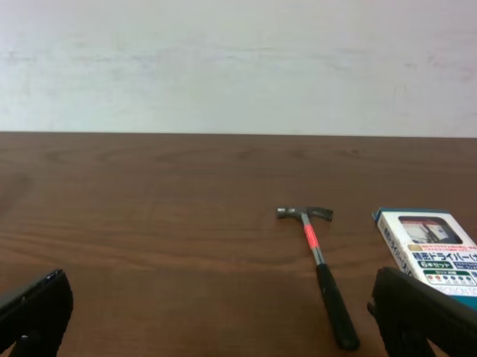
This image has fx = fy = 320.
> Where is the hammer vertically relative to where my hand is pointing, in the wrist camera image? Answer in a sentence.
Nudge it 148 mm down.
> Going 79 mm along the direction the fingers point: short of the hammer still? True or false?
True
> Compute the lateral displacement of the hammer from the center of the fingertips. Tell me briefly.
Around 102 mm right.
